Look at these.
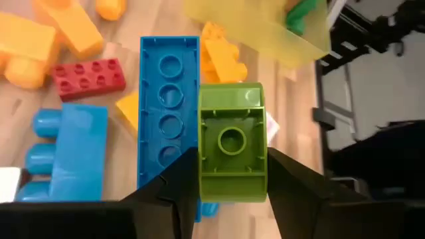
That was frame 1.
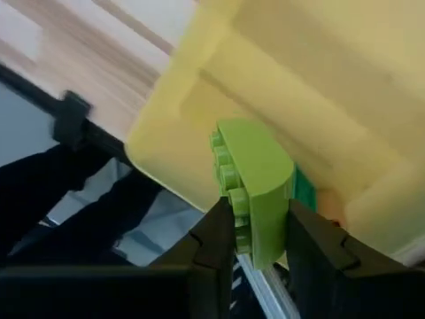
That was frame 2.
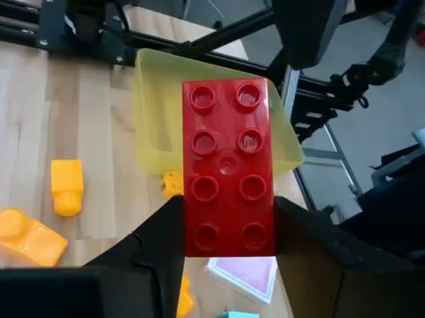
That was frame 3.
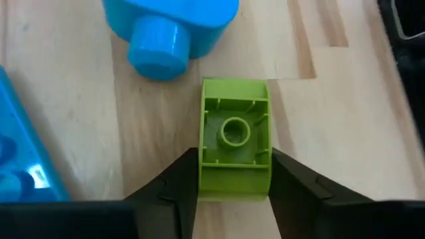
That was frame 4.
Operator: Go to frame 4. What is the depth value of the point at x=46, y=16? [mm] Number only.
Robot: 102
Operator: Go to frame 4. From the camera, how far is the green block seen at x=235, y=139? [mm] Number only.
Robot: 104
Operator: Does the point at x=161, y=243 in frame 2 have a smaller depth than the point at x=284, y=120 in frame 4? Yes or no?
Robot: no
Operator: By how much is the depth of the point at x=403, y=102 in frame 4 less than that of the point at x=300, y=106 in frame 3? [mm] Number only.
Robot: 501
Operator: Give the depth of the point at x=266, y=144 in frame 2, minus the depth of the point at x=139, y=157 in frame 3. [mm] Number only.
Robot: -284
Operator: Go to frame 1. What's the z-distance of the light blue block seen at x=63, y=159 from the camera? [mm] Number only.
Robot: 180
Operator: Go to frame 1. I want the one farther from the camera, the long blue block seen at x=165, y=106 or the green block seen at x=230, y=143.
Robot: long blue block
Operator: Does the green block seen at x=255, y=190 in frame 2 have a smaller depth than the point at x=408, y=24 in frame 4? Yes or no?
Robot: yes
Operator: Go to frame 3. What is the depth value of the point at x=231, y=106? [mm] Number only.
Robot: 104
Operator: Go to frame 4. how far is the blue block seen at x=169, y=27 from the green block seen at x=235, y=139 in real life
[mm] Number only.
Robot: 58
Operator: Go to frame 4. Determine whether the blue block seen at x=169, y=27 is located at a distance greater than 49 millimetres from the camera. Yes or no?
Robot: yes
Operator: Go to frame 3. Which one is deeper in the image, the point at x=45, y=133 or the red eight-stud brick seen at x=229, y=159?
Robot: point at x=45, y=133
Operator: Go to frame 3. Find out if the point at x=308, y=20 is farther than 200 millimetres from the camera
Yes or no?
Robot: no
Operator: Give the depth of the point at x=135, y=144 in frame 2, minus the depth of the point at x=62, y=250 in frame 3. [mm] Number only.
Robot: -84
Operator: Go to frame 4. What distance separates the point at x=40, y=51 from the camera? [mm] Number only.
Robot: 98
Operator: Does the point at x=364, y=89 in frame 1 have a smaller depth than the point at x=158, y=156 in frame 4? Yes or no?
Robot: no
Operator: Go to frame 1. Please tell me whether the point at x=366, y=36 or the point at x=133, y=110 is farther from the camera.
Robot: point at x=366, y=36
